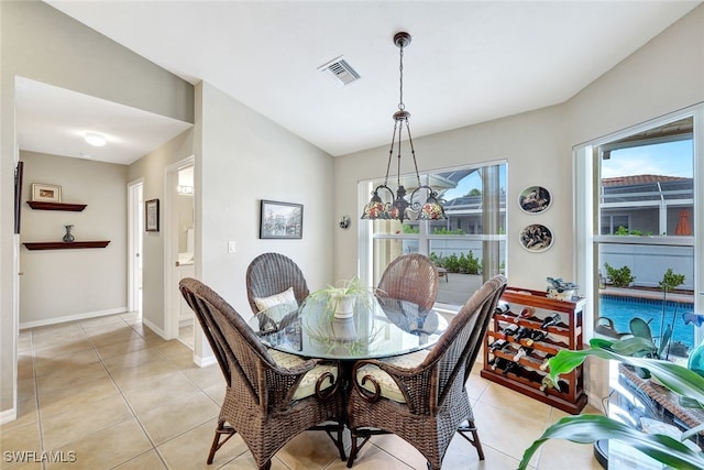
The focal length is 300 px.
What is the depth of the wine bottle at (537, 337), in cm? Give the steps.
Opposite edges: (525, 338), (545, 338)
True size: about 16.1 cm
Size in pixels = 545 - 525 = 20 px
Distance from the camera = focal length * true size / size in pixels = 300 * 16.1 / 20 = 241.5 cm
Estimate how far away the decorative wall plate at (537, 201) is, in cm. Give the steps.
Opposite edges: (518, 199), (551, 199)
True size: about 29.8 cm
Size in pixels = 551 - 518 = 33 px
Distance from the camera = focal length * true size / size in pixels = 300 * 29.8 / 33 = 270.9 cm
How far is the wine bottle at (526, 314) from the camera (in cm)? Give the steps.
Opposite edges: (514, 318), (535, 311)
True size: about 18.6 cm
Size in pixels = sqrt((535 - 514)^2 + (318 - 311)^2) = 22 px
Distance from the camera = focal length * true size / size in pixels = 300 * 18.6 / 22 = 253.6 cm
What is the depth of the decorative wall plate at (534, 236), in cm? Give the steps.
Opposite edges: (519, 238), (553, 238)
True size: about 30.4 cm
Size in pixels = 553 - 519 = 34 px
Distance from the camera = focal length * true size / size in pixels = 300 * 30.4 / 34 = 268.2 cm
